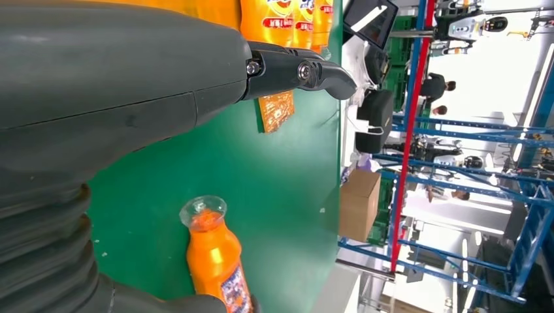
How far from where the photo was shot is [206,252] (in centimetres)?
38.5
